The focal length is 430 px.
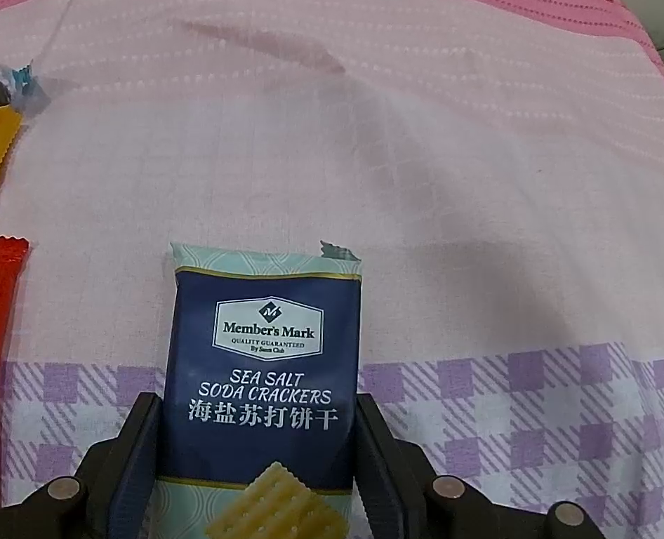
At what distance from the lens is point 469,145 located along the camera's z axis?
17.5cm

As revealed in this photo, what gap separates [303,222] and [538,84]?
6.76 inches

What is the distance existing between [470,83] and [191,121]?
136 millimetres

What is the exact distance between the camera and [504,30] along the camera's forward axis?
0.235 metres

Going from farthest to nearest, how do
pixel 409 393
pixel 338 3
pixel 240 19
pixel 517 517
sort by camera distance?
1. pixel 338 3
2. pixel 240 19
3. pixel 409 393
4. pixel 517 517

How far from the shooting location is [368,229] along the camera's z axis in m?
0.150

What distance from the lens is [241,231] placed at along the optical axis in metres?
0.142

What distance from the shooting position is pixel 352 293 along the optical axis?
121mm

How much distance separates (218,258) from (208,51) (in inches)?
4.68

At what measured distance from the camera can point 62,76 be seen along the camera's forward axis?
0.165 m

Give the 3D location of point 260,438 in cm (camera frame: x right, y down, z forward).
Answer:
(-1.6, 4.1, 9.9)

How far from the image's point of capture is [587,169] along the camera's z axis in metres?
0.187

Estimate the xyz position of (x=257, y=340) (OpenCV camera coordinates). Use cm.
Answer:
(-1.9, 1.9, 11.1)

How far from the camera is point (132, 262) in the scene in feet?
0.432

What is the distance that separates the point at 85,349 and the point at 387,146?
0.131 m

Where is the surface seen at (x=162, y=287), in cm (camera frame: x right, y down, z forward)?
(-5.3, 0.5, 13.0)

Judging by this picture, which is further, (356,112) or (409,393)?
(356,112)

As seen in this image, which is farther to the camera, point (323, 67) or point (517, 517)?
point (323, 67)

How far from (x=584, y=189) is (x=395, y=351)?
129mm

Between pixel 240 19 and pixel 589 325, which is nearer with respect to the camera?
pixel 589 325

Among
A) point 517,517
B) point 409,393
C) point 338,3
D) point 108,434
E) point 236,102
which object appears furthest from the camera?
point 338,3

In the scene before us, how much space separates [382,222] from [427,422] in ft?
0.224

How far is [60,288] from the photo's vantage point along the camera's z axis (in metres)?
0.124
